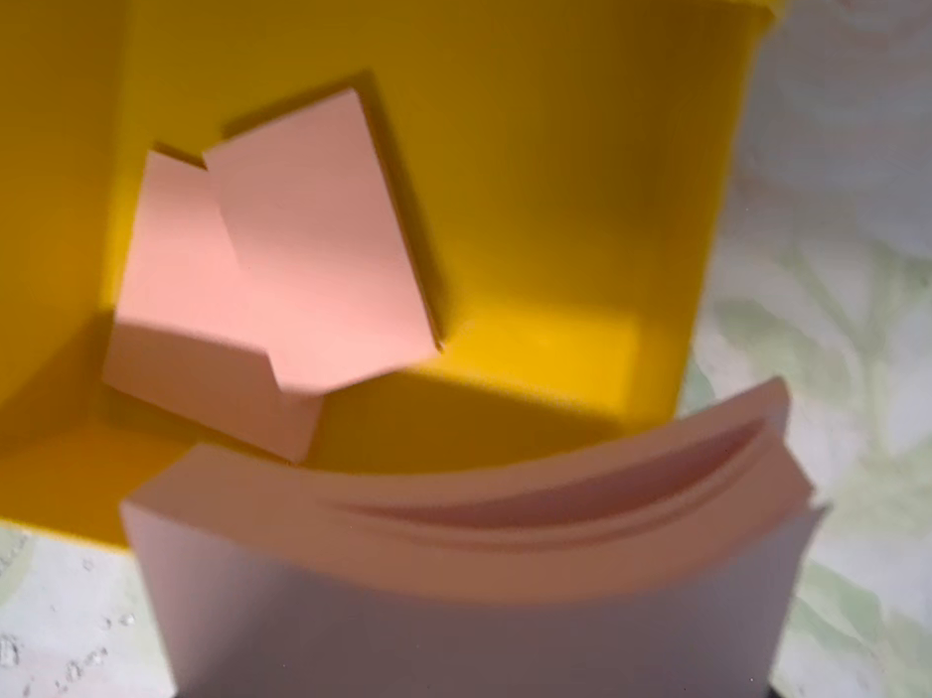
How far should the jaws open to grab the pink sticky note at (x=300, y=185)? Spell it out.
Five centimetres.
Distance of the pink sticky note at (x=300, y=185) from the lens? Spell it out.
Twenty-one centimetres.
